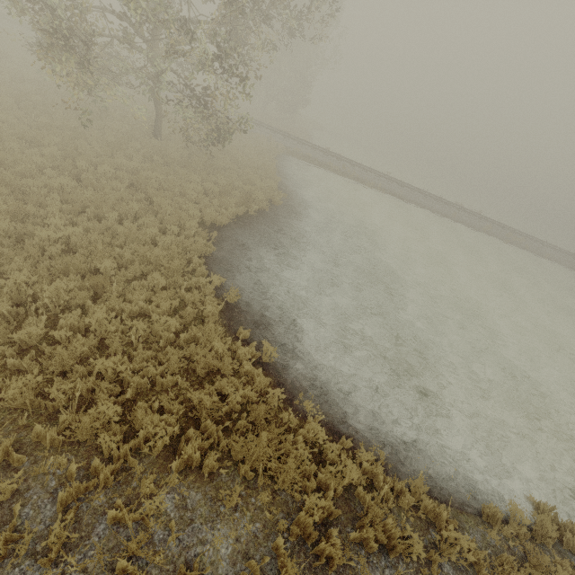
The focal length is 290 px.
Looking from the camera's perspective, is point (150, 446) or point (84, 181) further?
point (84, 181)

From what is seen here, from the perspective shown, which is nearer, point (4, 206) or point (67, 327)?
point (67, 327)

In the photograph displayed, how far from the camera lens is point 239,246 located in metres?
11.3

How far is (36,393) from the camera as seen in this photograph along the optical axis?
500cm

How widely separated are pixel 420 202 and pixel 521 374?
69.7 feet

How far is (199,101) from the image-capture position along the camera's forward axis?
41.8ft

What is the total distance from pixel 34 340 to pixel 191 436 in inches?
143

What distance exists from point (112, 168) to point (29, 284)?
732 centimetres

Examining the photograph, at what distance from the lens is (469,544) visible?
16.5 feet

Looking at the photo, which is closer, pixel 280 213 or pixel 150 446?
pixel 150 446

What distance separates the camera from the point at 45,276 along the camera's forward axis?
659 centimetres

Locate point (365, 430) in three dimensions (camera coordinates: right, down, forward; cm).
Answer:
(188, 347, 696)

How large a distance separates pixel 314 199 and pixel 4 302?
653 inches

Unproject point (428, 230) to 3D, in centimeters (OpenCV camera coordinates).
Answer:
(1220, -495, 2494)

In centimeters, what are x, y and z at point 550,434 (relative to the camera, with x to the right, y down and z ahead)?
(890, 497, 973)

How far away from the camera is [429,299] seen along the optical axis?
1417 centimetres

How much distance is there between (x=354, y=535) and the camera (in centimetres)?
475

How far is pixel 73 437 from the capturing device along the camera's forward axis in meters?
4.77

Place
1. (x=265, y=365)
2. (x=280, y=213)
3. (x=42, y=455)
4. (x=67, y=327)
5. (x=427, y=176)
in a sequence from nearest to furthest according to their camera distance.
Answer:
(x=42, y=455) → (x=67, y=327) → (x=265, y=365) → (x=280, y=213) → (x=427, y=176)

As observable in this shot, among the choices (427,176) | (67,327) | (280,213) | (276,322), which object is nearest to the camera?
(67,327)

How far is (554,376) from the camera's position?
12.8 meters
